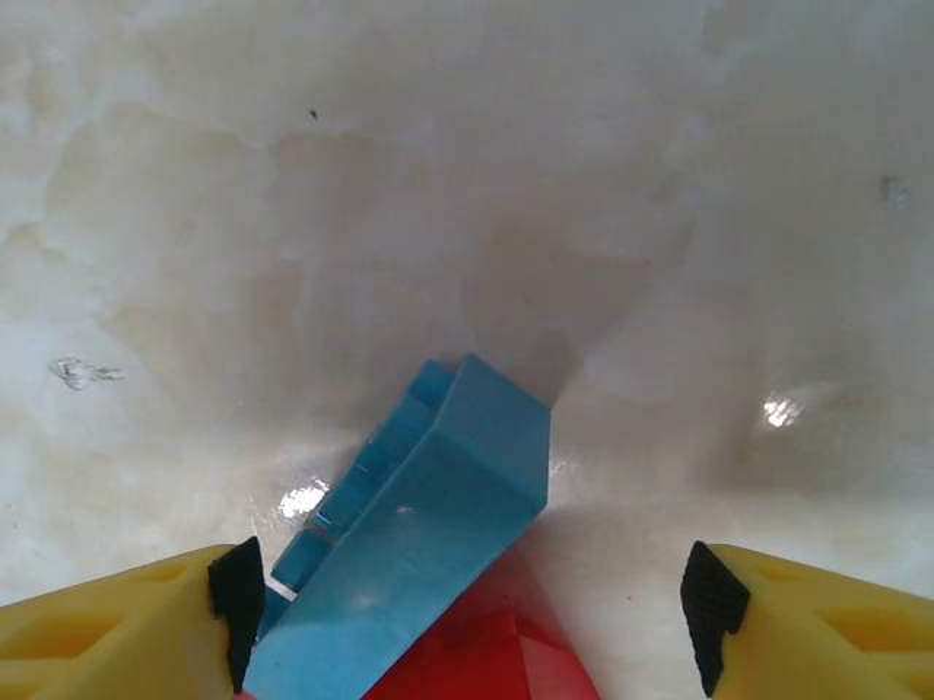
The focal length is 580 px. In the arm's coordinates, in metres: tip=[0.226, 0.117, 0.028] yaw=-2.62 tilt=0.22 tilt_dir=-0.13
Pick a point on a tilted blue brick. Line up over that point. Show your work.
Tilted blue brick: pixel (423, 569)
Where the gripper would land: (471, 573)
Offset right in the picture ≈ -0.005 m
Offset up in the picture ≈ 0.007 m
Picture right, in the arm's axes = (cos(yaw), sin(yaw)) = (cos(-2.62), sin(-2.62)) = (-0.867, -0.498)
Picture up, in the arm's axes = (-sin(yaw), cos(yaw)) = (0.498, -0.867)
Move = offset right × picture right + offset up × picture up = -0.005 × (-0.867, -0.498) + 0.007 × (0.498, -0.867) = (0.008, -0.004) m
Goal = tip + move = (0.226, 0.117) + (0.008, -0.004) = (0.234, 0.113) m
Distance to move = √(0.008² + (-0.004)²) = 0.009 m
Lined up to begin with (within 0.02 m)? 0.009 < 0.02, so yes
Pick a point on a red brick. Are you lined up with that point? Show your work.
Red brick: pixel (489, 665)
Where the gripper would land: (471, 573)
Offset right in the picture ≈ 0.002 m
Offset up in the picture ≈ -0.024 m
Picture right, in the arm's axes = (cos(yaw), sin(yaw)) = (cos(-2.62), sin(-2.62)) = (-0.867, -0.498)
Picture up, in the arm's axes = (-sin(yaw), cos(yaw)) = (0.498, -0.867)
Move = offset right × picture right + offset up × picture up = 0.002 × (-0.867, -0.498) + (-0.024) × (0.498, -0.867) = (-0.014, 0.020) m
Goal = tip + move = (0.226, 0.117) + (-0.014, 0.020) = (0.212, 0.137) m
Distance to move = √((-0.014)² + 0.020²) = 0.024 m
Lined up (within 0.02 m)? 0.024 ≥ 0.02, so no
